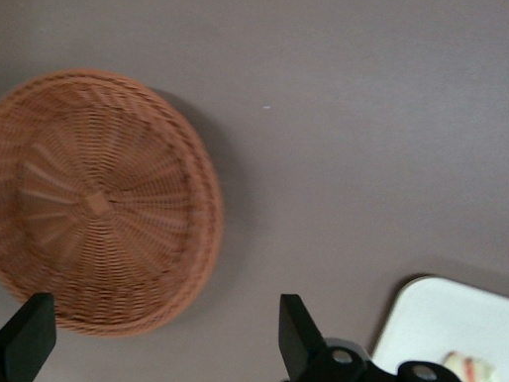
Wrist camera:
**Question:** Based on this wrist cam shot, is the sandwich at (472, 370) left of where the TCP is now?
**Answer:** no

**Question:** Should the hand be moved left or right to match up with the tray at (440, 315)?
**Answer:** right

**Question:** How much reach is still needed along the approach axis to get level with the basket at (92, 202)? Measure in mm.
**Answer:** 277

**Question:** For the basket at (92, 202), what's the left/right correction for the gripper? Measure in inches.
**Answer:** left by 4

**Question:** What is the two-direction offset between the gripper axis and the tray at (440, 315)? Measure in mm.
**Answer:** right by 268 and down by 132

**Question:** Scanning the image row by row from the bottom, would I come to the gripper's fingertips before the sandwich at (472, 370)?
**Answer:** no

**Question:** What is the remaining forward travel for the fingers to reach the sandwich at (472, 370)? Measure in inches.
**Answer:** 8

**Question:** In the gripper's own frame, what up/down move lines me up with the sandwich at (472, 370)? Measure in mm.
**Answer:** down by 190

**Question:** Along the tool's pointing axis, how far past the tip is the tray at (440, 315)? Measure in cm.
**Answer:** 22

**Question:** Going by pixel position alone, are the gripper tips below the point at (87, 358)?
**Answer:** no

